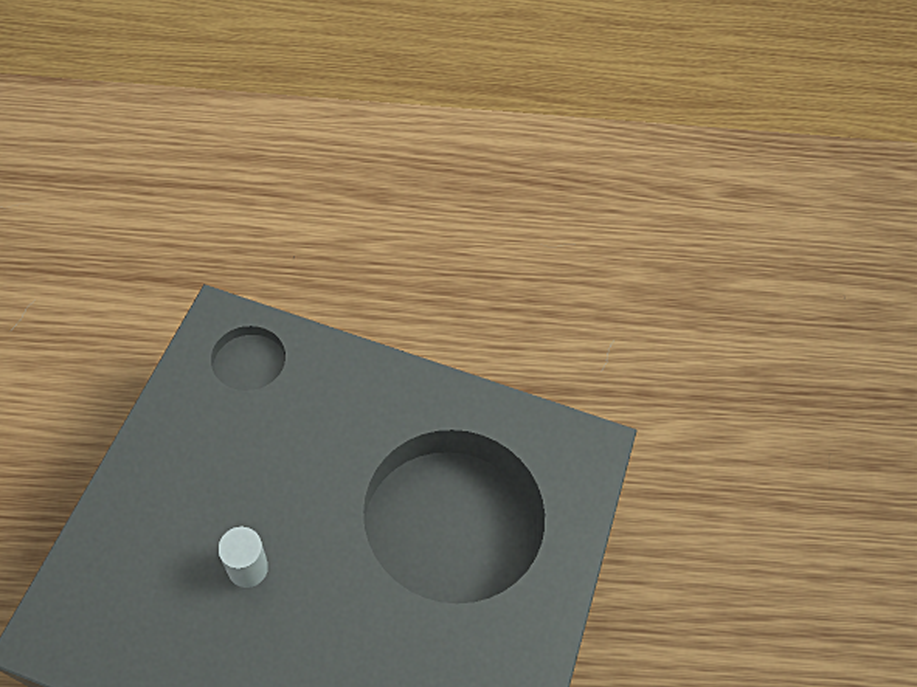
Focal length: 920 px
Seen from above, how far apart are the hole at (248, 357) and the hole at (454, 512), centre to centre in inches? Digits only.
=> 3.0
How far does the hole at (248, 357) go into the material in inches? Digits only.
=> 0.2
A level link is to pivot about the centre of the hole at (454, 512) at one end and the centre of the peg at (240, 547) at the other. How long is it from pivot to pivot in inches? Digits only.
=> 2.2
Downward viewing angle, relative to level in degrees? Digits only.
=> 59
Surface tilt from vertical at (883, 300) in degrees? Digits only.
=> 90
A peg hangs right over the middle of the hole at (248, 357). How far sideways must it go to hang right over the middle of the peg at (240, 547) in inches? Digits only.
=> 2.5
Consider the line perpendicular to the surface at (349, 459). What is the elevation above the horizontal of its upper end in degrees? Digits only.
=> 90
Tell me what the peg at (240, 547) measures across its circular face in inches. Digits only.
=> 0.4
